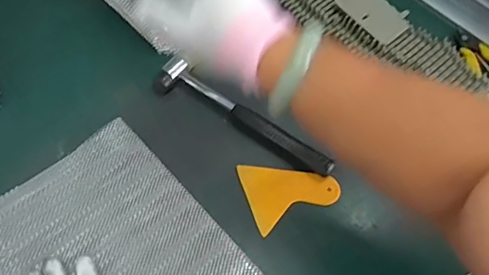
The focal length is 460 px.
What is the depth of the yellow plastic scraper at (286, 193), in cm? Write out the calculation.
Endpoints: (241, 188), (341, 189)
Real span: about 10.9 cm
Apparent span = sqrt((341 - 241)^2 + (189 - 188)^2) = 100 px
Distance from the camera = focal length * real span / apparent span = 460 * 10.9 / 100 = 50.1 cm
